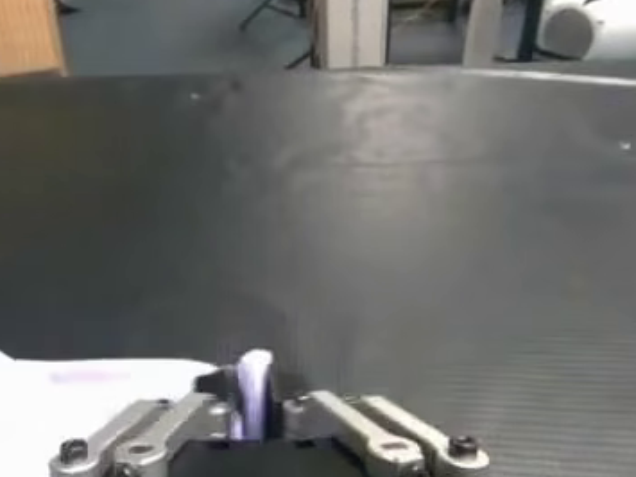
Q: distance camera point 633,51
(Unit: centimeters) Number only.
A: 251.6
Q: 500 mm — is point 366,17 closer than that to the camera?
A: No.
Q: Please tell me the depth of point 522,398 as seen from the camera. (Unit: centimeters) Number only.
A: 22.9
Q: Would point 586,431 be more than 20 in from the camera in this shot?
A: No.
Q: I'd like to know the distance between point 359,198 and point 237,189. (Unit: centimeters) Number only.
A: 7.0
